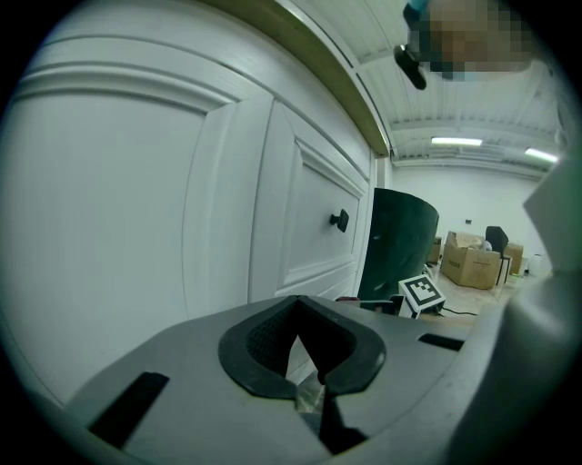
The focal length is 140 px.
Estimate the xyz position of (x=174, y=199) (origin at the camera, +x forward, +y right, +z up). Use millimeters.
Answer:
(67, -72, 19)

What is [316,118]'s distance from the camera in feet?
0.457

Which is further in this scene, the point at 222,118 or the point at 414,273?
the point at 414,273

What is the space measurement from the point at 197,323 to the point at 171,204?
7.2 centimetres

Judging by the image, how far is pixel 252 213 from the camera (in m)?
0.102

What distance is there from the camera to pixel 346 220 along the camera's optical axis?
0.197 meters

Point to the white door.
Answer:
[136, 200]

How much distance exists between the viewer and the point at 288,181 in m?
0.124

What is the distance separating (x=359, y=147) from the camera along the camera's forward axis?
9.62 inches

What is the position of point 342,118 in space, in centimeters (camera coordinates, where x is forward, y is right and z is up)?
(18.5, 8.2, 18.8)

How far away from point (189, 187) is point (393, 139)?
12.912 ft

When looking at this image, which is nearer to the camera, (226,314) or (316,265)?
(226,314)

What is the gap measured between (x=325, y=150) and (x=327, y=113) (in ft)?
0.211

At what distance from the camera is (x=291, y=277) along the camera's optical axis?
147 millimetres

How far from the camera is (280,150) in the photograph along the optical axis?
0.364 feet

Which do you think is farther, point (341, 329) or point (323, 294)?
point (323, 294)

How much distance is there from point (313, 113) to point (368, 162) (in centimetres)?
22.6

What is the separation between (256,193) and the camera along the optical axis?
0.337ft
